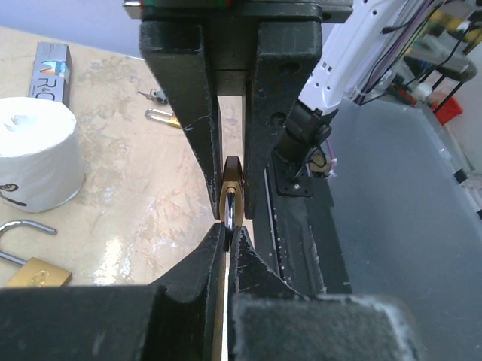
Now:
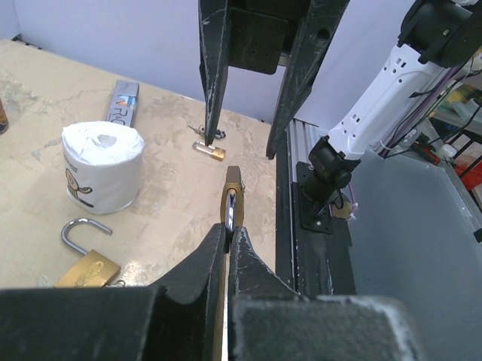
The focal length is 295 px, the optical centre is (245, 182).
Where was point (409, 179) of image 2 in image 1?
[387, 125]
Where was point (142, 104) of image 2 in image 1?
[78, 71]
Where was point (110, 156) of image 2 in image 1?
[30, 142]
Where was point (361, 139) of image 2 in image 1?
[337, 90]
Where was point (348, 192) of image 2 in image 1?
[325, 148]
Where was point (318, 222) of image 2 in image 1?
[297, 186]
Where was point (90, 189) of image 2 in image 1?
[15, 186]
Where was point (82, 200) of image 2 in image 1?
[10, 199]
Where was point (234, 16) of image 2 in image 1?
moved
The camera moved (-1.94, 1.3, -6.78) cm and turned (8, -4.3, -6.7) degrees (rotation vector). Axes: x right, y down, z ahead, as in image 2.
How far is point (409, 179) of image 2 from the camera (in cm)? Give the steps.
Same point in image 1: (387, 125)
Lens distortion: small
Without the rotation = (387, 125) rotated by (-8, 4.3, 6.7) degrees = (417, 184)
Disparity in x = 417 − 409 = 8 px, too small to triangulate
Estimated depth ≈ 83.2 cm
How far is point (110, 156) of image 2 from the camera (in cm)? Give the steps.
Same point in image 1: (30, 142)
Lens distortion: small
Without the rotation = (30, 142) rotated by (-8, 4.3, 6.7) degrees = (68, 162)
Disparity in x = 68 − 110 = -42 px
Pixels from centre = 68 − 245 = -177 px
Depth = (focal length × move right − pixels from centre × move ahead) ÷ disparity = (295 × (-1.94) − (-177) × (-6.78)) ÷ (-42) = (-572.3 − 1200.06) ÷ (-42) = -1772.36 ÷ (-42) = 42.2 cm
